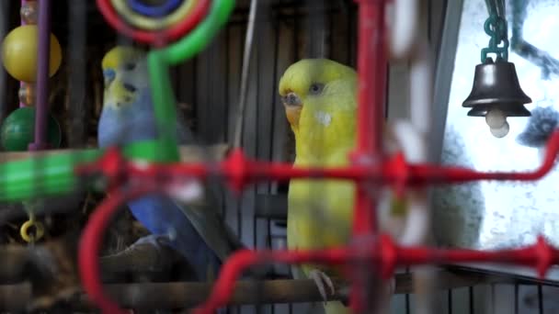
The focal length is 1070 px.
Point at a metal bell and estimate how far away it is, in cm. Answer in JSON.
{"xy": [496, 90], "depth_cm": 54.3}
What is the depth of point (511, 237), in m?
0.608
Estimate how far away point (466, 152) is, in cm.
62.8
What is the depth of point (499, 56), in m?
0.549
